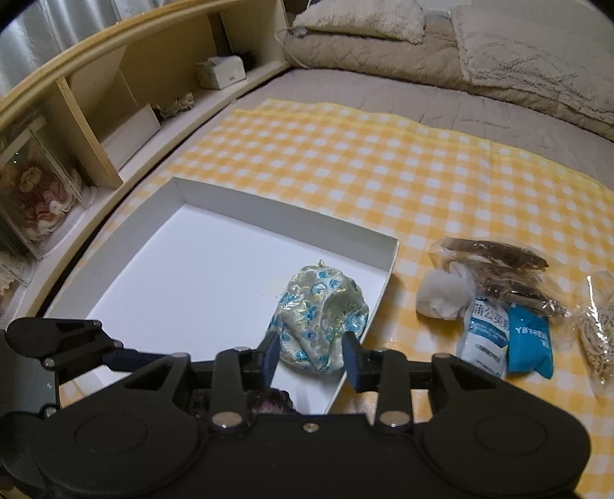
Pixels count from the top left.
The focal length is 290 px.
How far is pixel 205,271 from where the picture was taken?
=> 31 centimeters
Compute the norm of the vector from pixel 477,172 to pixel 452,329.
=> 26 centimeters
From the viewpoint of this shot, is pixel 332,202 under 90 centimeters away?
=> Yes
Pixel 477,172 vs pixel 170,276: is the first one nearer the camera?
=> No
Tell which is farther away: pixel 452,329 or pixel 372,116.
=> Pixel 372,116
How far are pixel 509,259 and pixel 205,271 from each other?
=> 33 centimeters
Distance of pixel 509,259 from camera < 10 centimeters?
=> No
Estimate the distance that separates pixel 170,276 and pixel 332,202.
=> 22 centimeters
